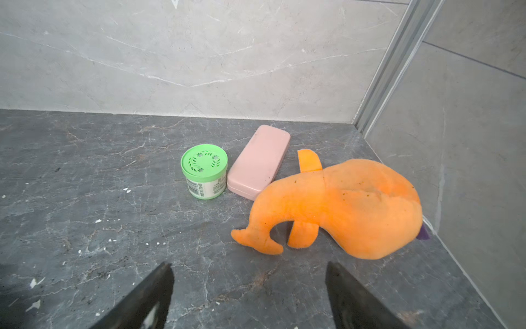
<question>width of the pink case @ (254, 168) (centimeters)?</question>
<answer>6.9 cm</answer>
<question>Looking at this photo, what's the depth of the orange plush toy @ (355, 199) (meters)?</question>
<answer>0.211 m</answer>
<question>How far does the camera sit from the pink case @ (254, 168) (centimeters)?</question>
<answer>29.6 cm</answer>
